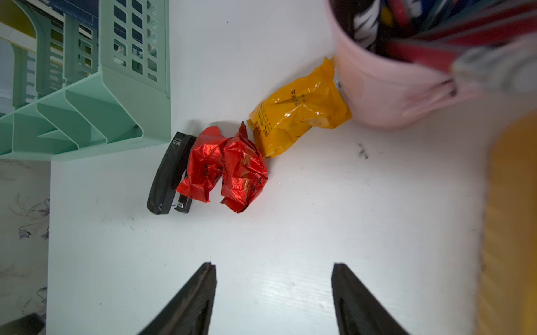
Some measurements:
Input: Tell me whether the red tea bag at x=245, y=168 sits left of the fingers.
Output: Yes
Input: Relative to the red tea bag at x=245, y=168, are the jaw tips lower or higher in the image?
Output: Lower
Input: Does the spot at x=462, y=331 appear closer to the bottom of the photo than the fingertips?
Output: Yes
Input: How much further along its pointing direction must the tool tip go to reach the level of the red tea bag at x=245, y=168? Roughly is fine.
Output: About 12 cm
